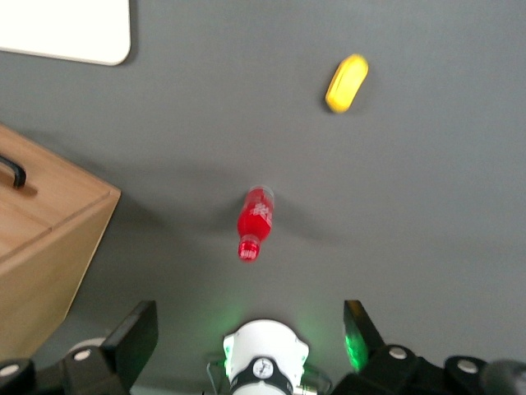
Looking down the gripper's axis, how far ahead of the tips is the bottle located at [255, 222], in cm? About 30.1 cm.
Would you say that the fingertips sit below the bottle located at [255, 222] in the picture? Yes.
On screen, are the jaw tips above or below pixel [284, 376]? Above.
